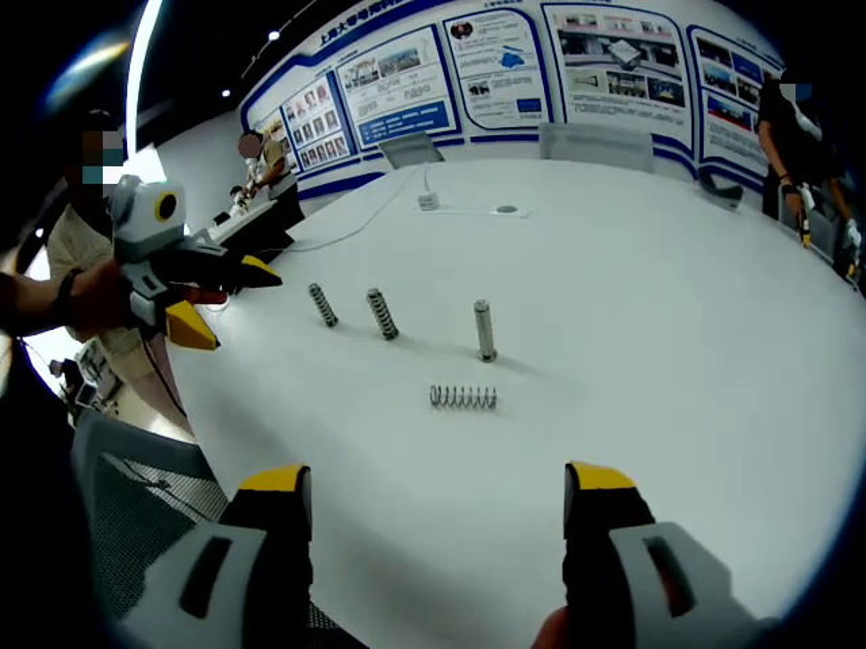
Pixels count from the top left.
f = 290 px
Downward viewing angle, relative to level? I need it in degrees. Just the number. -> 40
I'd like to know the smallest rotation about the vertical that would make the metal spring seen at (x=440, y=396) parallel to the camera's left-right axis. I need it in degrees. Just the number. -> 13
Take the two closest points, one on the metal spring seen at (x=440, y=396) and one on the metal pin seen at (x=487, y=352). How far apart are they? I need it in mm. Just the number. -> 29
